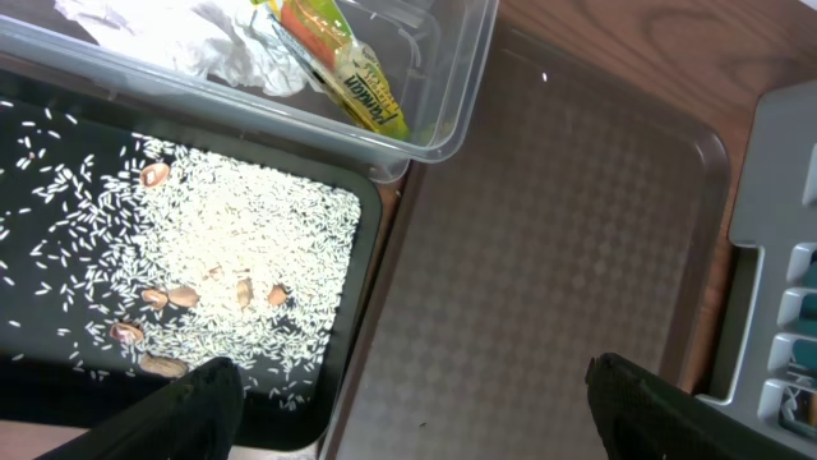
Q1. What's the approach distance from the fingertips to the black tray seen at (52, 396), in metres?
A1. 0.114

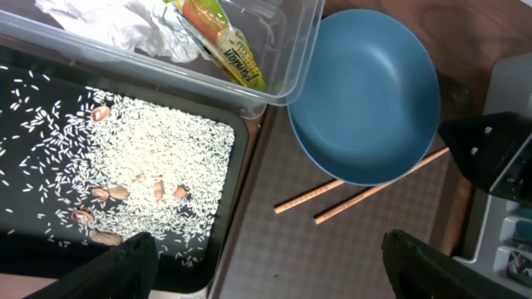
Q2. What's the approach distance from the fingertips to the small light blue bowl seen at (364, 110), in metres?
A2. 0.273

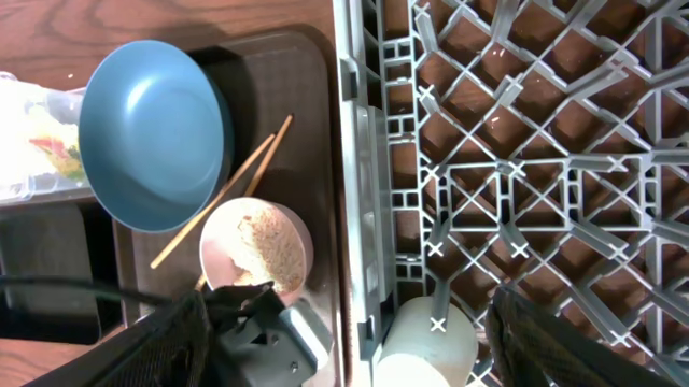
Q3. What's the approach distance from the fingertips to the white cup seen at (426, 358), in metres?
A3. 0.098

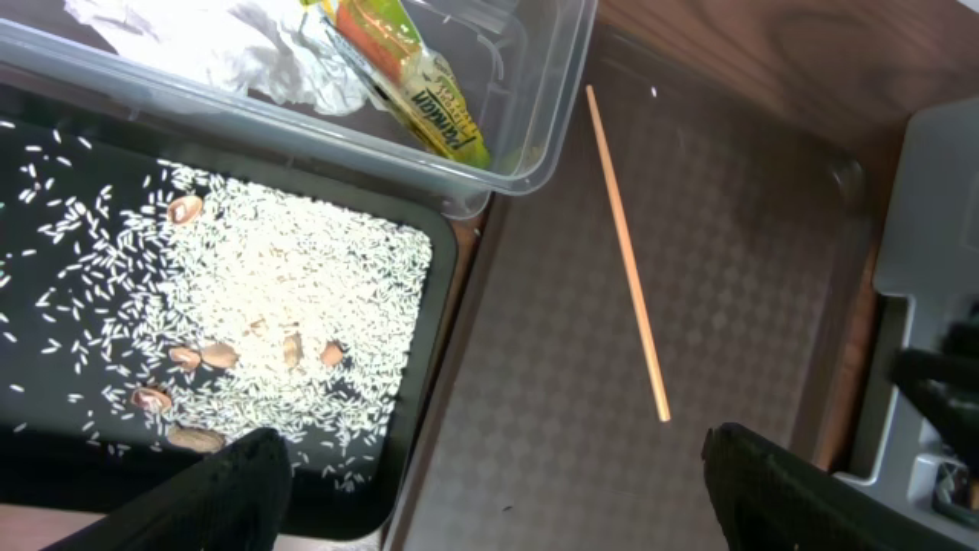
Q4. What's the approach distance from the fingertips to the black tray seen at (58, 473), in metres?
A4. 0.114

